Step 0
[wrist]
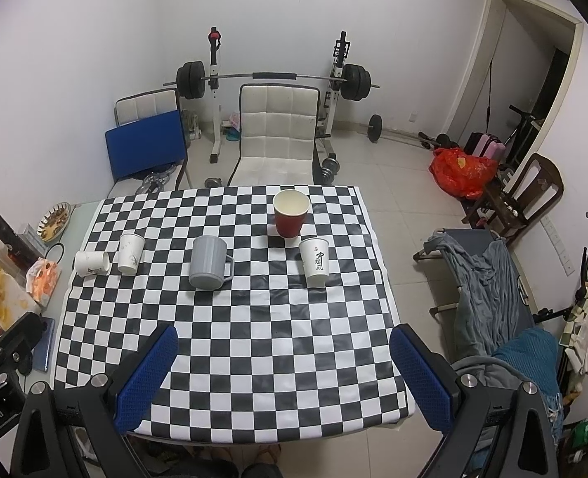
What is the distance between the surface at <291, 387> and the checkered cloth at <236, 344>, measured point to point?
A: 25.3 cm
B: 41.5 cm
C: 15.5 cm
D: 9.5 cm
C

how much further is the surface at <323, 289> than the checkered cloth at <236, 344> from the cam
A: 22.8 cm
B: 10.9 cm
B

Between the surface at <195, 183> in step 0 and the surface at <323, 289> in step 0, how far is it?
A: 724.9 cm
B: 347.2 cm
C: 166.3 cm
C

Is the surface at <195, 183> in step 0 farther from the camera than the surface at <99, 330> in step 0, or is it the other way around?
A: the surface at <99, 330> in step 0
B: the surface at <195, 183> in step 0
B

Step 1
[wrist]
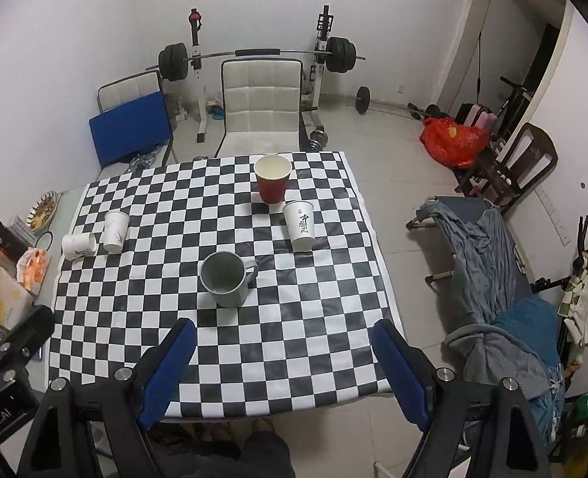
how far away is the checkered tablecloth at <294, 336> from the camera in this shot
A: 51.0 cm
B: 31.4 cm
A

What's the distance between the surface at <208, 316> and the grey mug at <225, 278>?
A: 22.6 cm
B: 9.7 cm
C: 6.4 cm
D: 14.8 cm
B

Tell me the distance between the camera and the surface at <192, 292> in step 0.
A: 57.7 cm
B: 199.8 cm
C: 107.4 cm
A

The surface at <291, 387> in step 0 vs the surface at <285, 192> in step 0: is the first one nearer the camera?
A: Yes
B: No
A

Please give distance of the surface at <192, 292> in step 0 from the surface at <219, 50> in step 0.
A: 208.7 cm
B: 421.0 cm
A

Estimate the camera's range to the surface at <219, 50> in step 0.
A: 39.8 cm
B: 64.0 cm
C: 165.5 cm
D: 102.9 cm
C

